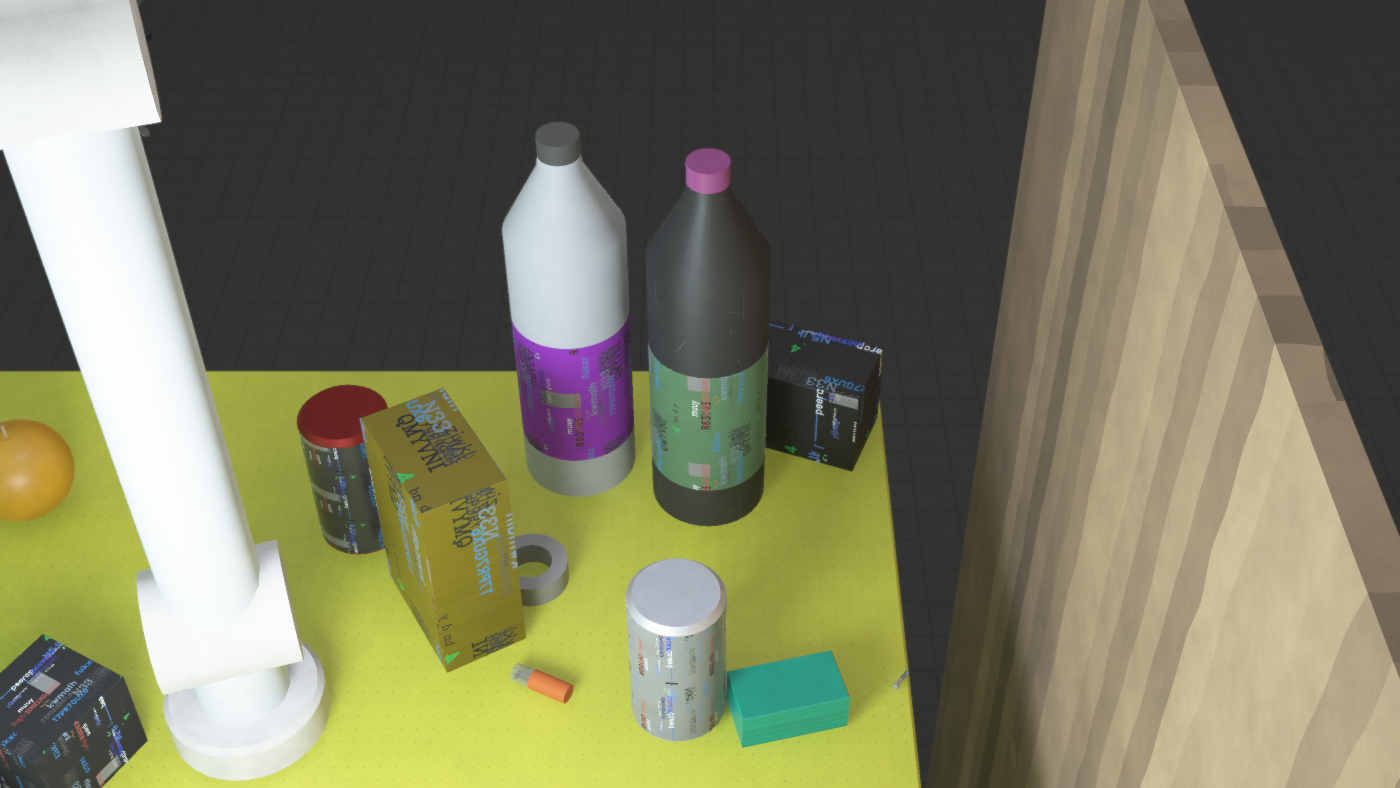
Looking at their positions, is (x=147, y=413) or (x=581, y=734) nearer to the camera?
(x=147, y=413)

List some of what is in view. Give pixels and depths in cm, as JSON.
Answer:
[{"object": "plug", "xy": [542, 683], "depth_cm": 118.3}, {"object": "can", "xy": [677, 648], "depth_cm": 108.7}]

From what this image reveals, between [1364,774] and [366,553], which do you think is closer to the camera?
[1364,774]

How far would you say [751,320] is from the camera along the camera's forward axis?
1181mm

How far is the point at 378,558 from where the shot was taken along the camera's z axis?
50.59 inches

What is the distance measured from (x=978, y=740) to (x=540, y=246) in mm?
647

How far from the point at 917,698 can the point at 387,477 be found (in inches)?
44.51

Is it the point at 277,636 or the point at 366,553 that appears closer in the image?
the point at 277,636

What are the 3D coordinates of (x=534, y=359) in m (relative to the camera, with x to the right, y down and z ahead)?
(-0.122, -0.025, 1.243)

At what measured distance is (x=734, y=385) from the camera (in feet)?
3.978

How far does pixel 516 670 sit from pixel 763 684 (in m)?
0.176

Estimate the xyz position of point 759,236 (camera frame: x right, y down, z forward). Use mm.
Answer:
(41, -109, 1170)

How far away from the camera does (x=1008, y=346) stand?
4.474 feet

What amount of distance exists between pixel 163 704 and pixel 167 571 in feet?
0.678

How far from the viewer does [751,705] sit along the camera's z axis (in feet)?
3.751

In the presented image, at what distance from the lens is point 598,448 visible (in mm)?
1301

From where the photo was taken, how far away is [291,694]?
1.149m

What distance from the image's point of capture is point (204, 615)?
1.049 meters
